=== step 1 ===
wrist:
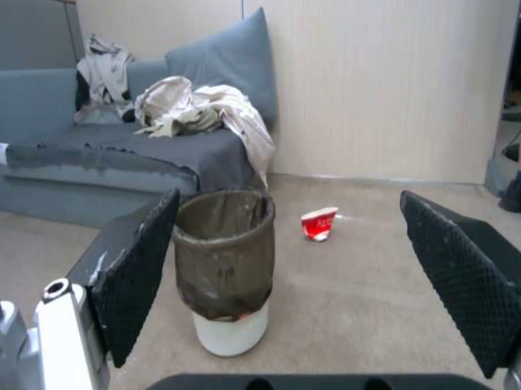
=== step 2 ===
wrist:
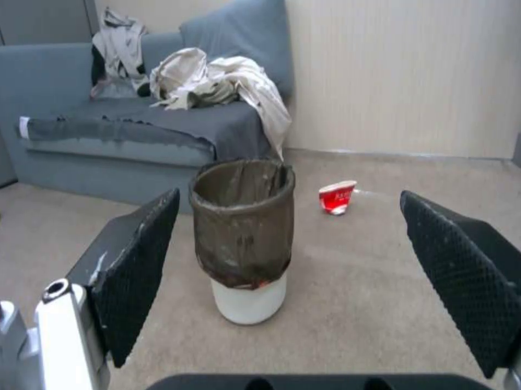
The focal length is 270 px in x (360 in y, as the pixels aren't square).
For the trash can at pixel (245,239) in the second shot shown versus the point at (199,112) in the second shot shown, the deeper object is the point at (199,112) in the second shot shown.
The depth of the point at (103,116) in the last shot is 118.1 centimeters.
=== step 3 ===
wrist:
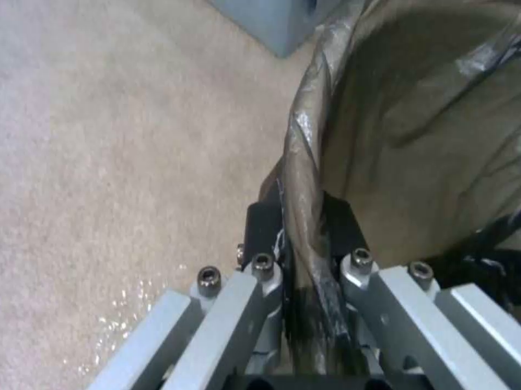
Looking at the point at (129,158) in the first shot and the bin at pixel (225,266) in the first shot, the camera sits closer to the bin at pixel (225,266) in the first shot.
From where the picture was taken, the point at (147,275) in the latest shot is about 30.6 centimeters away.
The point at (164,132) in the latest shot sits 38.9 centimeters from the camera.
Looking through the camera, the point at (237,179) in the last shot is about 37.2 centimeters away.
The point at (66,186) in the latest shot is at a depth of 33.9 centimeters.
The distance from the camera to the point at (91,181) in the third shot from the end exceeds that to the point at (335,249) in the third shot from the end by 16.3 centimeters.
